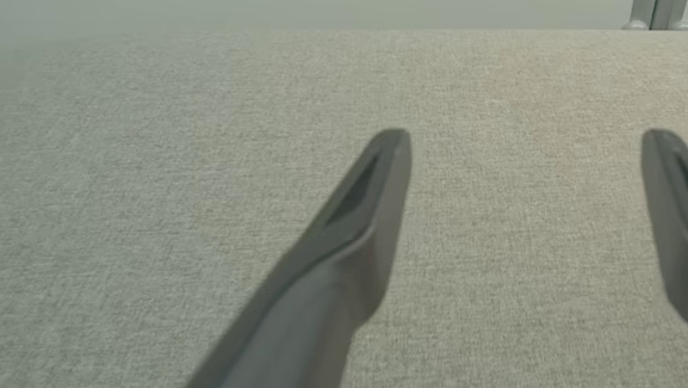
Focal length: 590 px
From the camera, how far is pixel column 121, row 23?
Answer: 0.757 meters
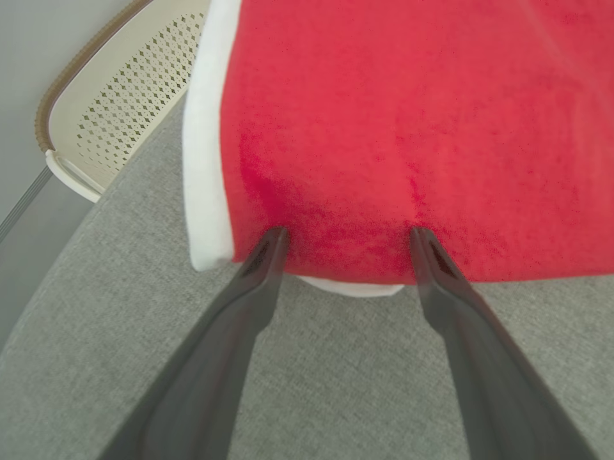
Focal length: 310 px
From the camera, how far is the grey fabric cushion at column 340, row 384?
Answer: 0.120 meters
